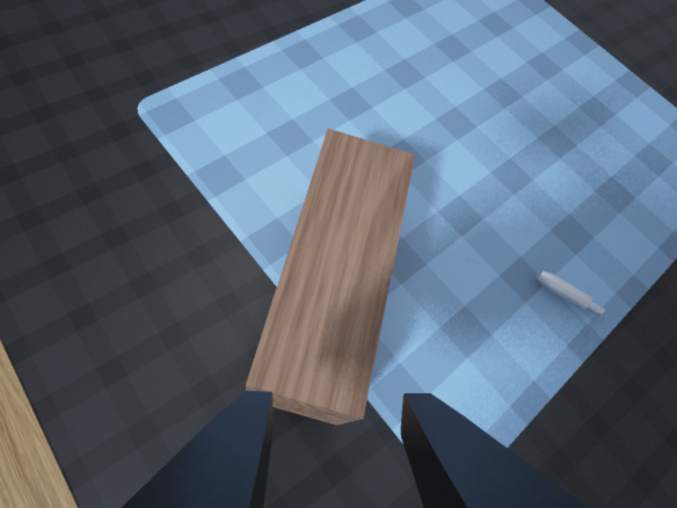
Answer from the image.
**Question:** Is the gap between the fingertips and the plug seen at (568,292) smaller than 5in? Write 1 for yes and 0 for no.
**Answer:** 0

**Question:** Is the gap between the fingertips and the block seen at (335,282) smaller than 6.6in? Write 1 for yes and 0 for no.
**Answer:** 1

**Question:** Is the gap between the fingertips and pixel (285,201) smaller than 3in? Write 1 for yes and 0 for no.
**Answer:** 0

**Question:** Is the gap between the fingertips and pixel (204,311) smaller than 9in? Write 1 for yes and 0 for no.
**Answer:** 1

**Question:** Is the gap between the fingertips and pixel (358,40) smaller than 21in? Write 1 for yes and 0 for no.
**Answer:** 1

